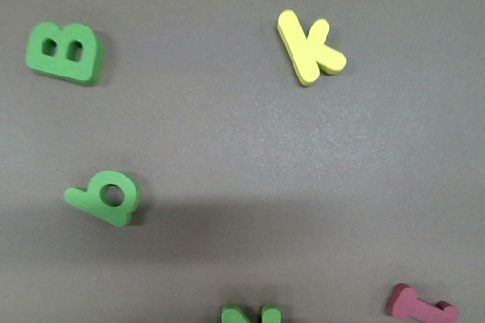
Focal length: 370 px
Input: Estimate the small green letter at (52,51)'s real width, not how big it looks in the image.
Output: roughly 0.033 m
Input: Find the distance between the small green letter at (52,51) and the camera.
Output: roughly 0.170 m
